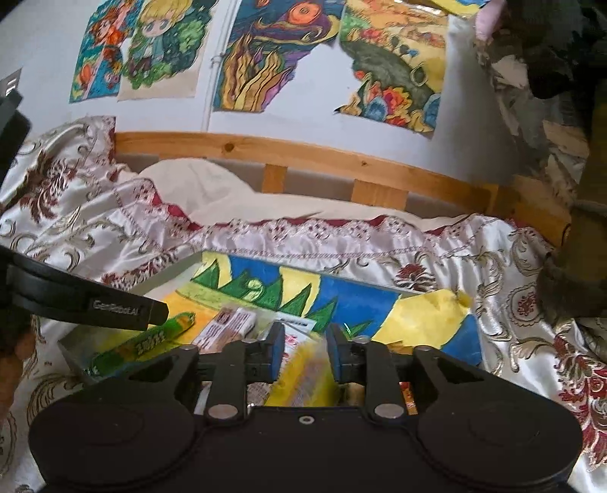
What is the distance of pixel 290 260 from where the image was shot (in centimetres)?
45.8

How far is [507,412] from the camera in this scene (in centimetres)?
4.7

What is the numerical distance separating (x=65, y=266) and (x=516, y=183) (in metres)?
0.892

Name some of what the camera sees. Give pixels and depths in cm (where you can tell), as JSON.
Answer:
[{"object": "green stick", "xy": [152, 341], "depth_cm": 22.3}, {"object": "blurred yellow snack pack", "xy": [304, 376]}]

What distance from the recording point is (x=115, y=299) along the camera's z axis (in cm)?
11.6

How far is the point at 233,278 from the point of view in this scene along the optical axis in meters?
0.369

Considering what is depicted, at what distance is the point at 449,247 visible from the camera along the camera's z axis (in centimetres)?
46.2

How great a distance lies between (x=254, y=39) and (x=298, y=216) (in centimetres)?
46.3

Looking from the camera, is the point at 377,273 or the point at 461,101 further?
the point at 461,101

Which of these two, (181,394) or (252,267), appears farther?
(252,267)

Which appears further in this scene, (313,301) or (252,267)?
(252,267)

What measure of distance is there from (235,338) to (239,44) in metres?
0.663

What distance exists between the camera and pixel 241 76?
55.3 centimetres

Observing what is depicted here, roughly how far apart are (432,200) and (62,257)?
0.686 meters

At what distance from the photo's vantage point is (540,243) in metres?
0.353

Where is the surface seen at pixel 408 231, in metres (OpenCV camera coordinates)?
(0.174, -0.051, 0.466)

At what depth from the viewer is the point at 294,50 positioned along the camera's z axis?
52.6 cm

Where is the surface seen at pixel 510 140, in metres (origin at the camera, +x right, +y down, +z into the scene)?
(0.526, -0.313, 0.546)
